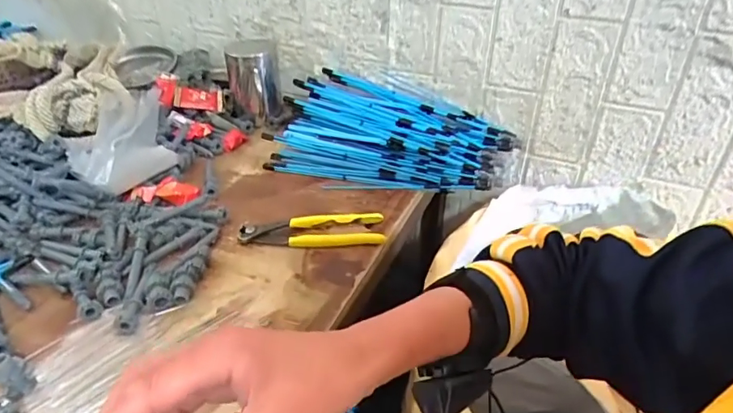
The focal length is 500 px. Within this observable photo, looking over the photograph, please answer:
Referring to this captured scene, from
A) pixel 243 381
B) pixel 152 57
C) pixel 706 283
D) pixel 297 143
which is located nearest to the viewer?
pixel 243 381

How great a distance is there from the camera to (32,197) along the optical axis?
0.596 meters

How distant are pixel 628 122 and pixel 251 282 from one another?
53.0 centimetres

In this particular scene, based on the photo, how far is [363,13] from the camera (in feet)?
2.376

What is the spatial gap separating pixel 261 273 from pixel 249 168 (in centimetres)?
22.1

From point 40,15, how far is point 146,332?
3.084ft

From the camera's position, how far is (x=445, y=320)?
32.7 cm

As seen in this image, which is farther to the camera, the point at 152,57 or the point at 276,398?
the point at 152,57

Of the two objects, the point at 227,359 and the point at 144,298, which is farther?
the point at 144,298

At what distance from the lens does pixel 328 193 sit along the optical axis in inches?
25.62

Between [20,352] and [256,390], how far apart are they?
0.335 metres

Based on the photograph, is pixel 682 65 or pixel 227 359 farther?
pixel 682 65

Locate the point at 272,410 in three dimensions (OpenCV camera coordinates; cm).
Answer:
(-4.6, 10.0, 24.3)

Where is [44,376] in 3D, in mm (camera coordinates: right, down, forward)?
(-277, 146, 426)

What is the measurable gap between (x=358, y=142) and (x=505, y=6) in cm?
26.8

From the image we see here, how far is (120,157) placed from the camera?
668mm

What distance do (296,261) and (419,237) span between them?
38.3 centimetres

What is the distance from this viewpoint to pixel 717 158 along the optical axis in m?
0.638

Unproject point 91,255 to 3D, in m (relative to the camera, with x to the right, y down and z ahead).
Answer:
(-0.297, 0.053, 0.536)

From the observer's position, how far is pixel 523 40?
26.22 inches

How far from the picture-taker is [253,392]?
0.799 ft

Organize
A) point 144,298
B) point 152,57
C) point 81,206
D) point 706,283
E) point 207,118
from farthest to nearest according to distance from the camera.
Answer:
point 152,57, point 207,118, point 81,206, point 144,298, point 706,283

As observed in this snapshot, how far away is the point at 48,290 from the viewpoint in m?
0.514
